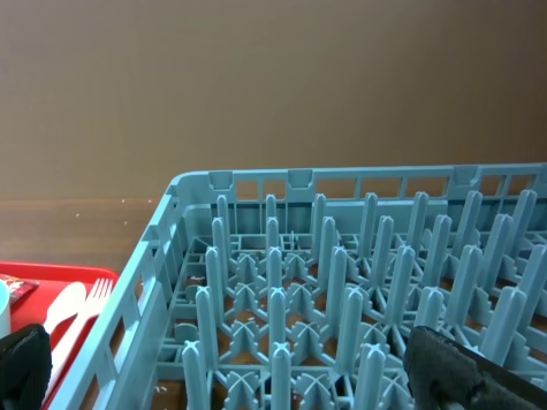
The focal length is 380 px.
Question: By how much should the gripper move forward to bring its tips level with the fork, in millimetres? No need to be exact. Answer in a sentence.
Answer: For the fingertips to be even with the fork, the arm must advance 197 millimeters.

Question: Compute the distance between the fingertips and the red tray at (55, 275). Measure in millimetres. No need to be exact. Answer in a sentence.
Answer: Distance from the claw tips to the red tray is estimated at 399 millimeters.

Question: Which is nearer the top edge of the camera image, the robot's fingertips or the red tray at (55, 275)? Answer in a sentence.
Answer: The red tray at (55, 275) is closer to the top edge than the robot's fingertips.

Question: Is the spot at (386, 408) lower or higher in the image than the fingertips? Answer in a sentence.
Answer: The spot at (386, 408) is lower in the image.

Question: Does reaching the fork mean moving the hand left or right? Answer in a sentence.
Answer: In this image, the fork sits on the gripper's left.

